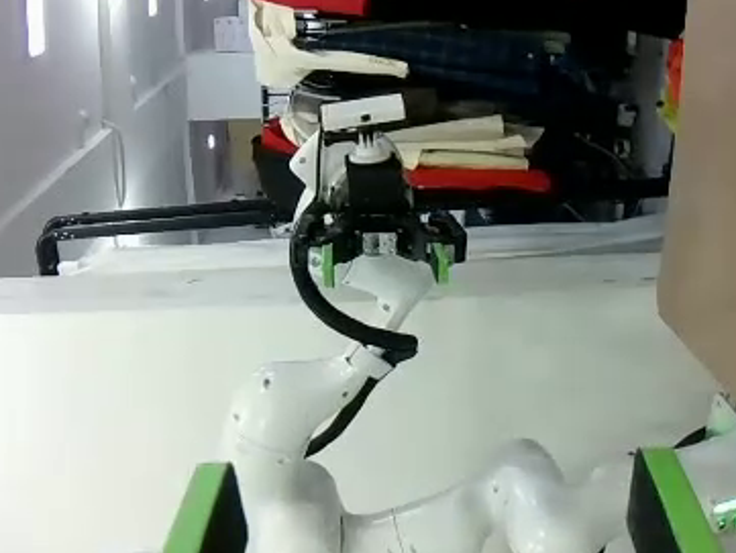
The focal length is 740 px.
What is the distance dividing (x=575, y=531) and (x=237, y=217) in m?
1.559

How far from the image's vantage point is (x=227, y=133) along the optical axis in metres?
6.596

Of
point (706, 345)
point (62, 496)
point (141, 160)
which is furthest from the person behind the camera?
point (141, 160)

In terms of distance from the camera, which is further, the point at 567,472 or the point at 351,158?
the point at 567,472

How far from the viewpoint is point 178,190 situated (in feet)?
19.312

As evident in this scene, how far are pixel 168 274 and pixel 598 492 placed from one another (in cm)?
156.9

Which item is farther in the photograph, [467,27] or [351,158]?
[467,27]

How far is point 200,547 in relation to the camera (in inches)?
4.57

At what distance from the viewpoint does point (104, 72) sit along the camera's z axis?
409.1cm

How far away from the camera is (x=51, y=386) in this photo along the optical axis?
1.999 meters

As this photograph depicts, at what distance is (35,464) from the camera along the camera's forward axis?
2093 mm

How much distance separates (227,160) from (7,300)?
446.8 centimetres

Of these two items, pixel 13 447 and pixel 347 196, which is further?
pixel 13 447

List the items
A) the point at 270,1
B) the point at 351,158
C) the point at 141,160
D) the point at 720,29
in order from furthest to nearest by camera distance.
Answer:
the point at 141,160, the point at 270,1, the point at 720,29, the point at 351,158

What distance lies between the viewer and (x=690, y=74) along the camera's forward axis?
34.48 inches

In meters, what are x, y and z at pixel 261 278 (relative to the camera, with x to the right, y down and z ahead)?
(-0.307, 0.006, 2.130)

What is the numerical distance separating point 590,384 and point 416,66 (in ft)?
3.406

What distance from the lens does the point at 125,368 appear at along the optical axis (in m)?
1.986

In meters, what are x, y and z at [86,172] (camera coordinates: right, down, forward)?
(-1.507, -0.543, 3.739)

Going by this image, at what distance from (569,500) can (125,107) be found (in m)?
4.204

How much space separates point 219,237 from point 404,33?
110.7 cm

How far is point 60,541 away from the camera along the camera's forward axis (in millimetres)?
2206

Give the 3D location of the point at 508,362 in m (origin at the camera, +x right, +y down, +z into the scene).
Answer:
(0.392, 0.242, 2.043)
